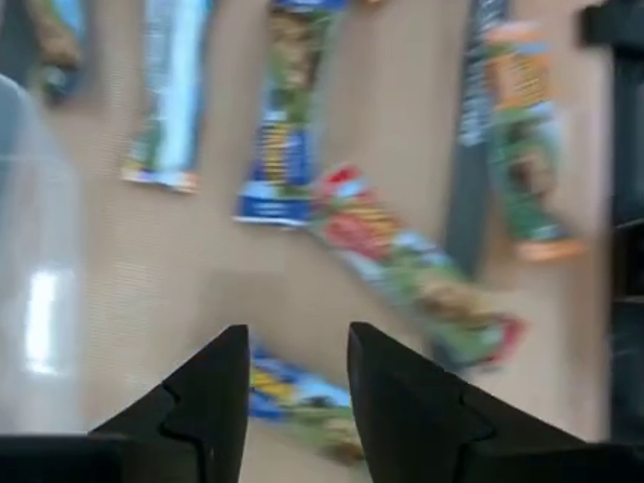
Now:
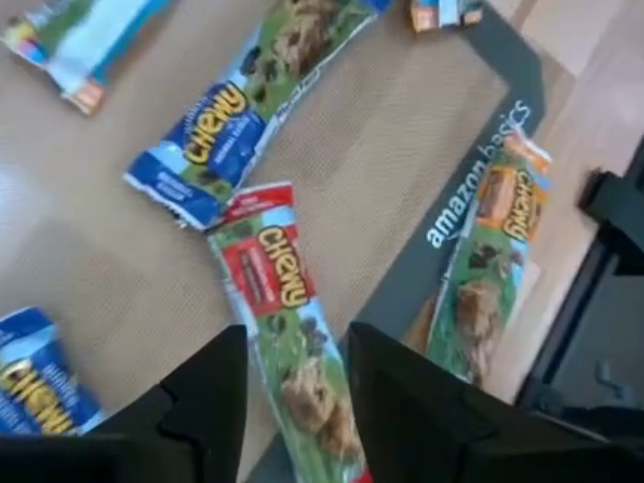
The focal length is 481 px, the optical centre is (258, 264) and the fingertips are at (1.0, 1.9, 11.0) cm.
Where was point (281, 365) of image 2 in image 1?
[402, 285]
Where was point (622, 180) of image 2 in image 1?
[607, 4]
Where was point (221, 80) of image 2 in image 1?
[260, 123]
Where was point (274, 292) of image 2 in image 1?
[374, 239]
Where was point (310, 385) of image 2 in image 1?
[430, 290]
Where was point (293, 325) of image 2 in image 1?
[398, 255]
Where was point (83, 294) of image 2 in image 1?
[252, 305]
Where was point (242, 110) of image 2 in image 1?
[287, 134]
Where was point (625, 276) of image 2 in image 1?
out of view
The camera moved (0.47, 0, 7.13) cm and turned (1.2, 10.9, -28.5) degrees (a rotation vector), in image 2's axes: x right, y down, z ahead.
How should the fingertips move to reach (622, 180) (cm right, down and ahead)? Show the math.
Same point in image 1: (607, 4)
Lens distortion: small
Without the rotation = (607, 4) rotated by (-1.2, -10.9, 28.5) degrees = (549, 199)
Parallax in x = 549 - 622 = -73 px
Pixels from centre = 549 - 258 = 291 px
Depth = (focal length × move right - pixels from centre × move ahead) / parallax = (481 × 0.47 - 291 × 7.13) / (-73) = (226.07 - 2074.83) / (-73) = -1848.76 / (-73) = 25.3 cm
Right of the camera ≈ 19.4 cm
Down from the camera ≈ -4.5 cm
From the fingertips = (right, down, depth) - fingertips = (19.4, -4.5, 25.3) - (1.0, 1.9, 11.0) = (18.4, -6.4, 14.3) cm
If I closed now, would that point be between the fingertips? no
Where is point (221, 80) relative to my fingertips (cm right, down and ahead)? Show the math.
Same point in image 1: (260, 123)
Lens distortion: small
Without the rotation = (260, 123) rotated by (-1.2, -10.9, 28.5) degrees = (237, 129)
Parallax in y = 129 - 80 = 49 px
Pixels from centre = 129 - 264 = -135 px
Depth = (focal length × move down - pixels from centre × move ahead) / parallax = (481 × 0 - (-135) × 7.13) / 49 = (0 - (-962.55)) / 49 = 962.55 / 49 = 19.6 cm
Right of the camera = (x - centre x) × depth / focal length = (221 - 258) × 19.6 / 481 = -1.5 cm
Down from the camera = (y - centre y) × depth / focal length = (80 - 264) × 19.6 / 481 = -7.5 cm
From the fingertips = (right, down, depth) - fingertips = (-1.5, -7.5, 19.6) - (1.0, 1.9, 11.0) = (-2.5, -9.4, 8.6) cm
If I closed now, would that point be between the fingertips? no
